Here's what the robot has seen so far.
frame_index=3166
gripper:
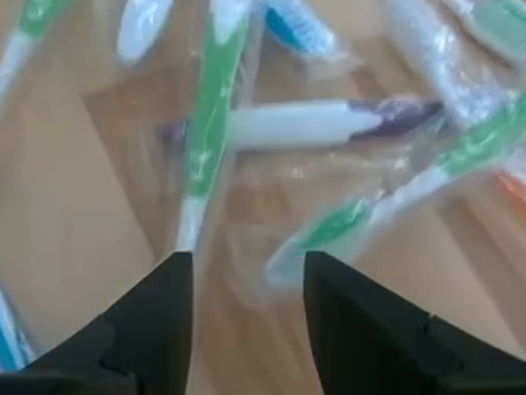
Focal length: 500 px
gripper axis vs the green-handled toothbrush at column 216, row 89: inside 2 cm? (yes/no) No.
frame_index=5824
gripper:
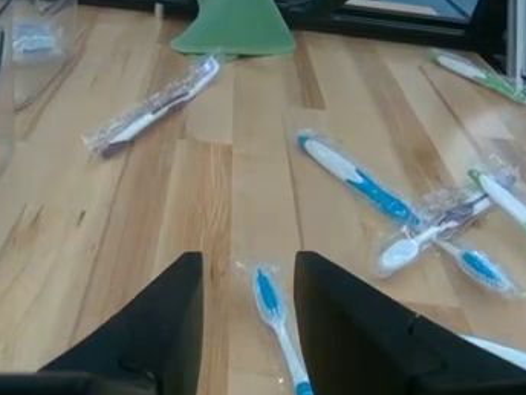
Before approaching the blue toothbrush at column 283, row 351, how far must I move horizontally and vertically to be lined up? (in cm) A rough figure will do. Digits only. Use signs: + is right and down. [3, 11]
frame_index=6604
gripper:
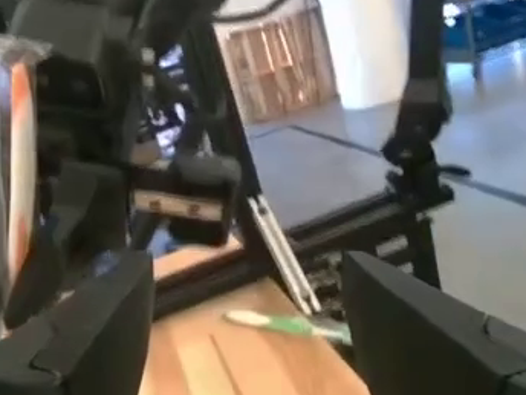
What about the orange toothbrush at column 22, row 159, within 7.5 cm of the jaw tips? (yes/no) No.
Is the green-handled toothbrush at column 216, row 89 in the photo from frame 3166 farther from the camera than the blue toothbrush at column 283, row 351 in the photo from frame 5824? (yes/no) No.
